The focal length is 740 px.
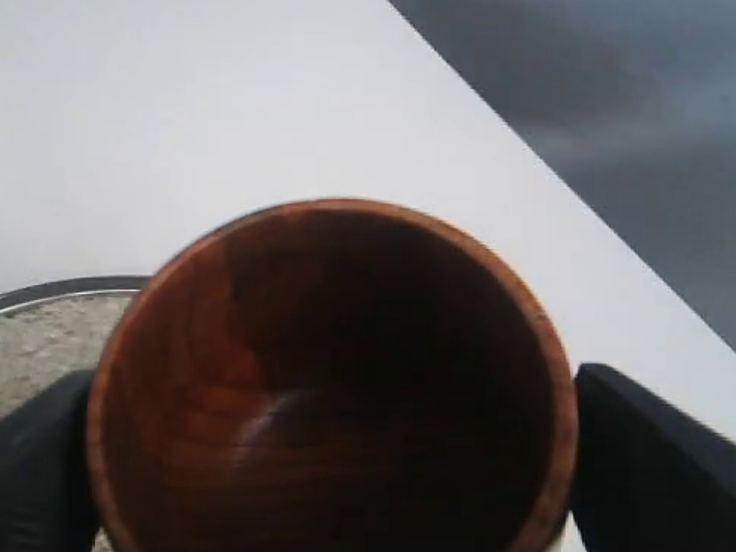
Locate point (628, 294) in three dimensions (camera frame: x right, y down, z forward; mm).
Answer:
(134, 10, 394)

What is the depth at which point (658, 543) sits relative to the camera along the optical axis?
95 mm

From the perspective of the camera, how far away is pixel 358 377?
0.153m

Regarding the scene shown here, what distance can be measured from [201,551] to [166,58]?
357mm

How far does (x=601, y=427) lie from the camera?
0.110 m

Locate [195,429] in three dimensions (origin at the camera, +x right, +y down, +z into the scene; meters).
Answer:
(-0.033, 0.029, 0.140)

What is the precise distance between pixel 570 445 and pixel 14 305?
237 millimetres

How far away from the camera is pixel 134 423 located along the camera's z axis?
118 millimetres

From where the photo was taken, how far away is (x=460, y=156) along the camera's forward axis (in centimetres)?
43.2

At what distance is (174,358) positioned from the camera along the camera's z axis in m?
0.128

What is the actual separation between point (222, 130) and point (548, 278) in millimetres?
191

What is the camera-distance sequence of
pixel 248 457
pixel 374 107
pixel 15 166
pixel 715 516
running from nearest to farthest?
pixel 715 516 → pixel 248 457 → pixel 15 166 → pixel 374 107

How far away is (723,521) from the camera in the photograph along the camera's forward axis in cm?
8.1

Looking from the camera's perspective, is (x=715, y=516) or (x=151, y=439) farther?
(x=151, y=439)

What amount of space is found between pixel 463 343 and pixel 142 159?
287 millimetres

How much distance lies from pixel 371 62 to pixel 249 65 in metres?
0.078

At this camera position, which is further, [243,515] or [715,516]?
[243,515]

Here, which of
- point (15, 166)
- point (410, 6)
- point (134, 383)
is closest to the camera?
point (134, 383)

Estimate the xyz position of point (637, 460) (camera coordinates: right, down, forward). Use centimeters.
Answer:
(3.5, 2.4, 10.0)

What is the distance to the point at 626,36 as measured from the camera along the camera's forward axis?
595 millimetres

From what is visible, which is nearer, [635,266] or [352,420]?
[352,420]

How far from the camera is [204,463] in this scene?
0.140m

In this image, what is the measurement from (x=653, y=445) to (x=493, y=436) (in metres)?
0.042
